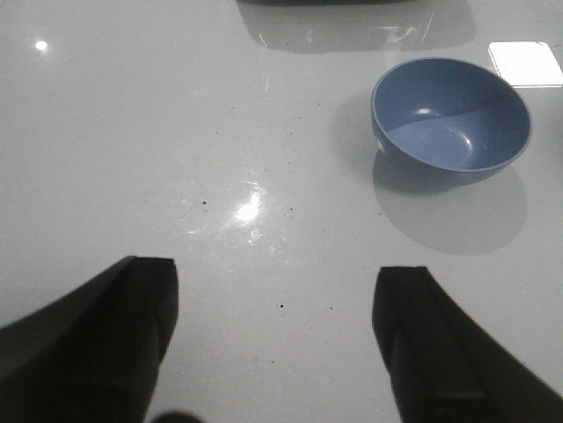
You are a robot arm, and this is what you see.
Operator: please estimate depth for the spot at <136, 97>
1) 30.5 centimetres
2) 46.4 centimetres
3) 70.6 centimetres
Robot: 2)
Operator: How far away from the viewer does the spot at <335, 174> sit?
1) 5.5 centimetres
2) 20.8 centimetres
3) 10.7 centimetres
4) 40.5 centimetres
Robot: 4)
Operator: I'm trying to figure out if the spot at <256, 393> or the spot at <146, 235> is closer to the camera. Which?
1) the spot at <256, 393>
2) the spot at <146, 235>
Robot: 1)
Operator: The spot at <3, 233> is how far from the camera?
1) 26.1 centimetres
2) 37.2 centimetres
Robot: 2)
